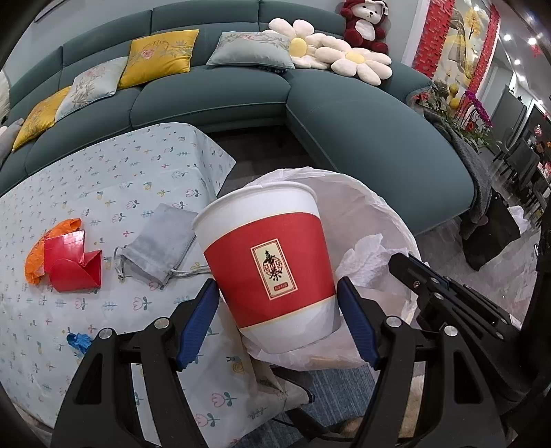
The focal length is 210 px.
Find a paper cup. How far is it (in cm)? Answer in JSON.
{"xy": [261, 238], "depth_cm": 10.1}
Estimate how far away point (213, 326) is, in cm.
17.8
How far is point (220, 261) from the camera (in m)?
0.106
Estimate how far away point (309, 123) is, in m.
0.680
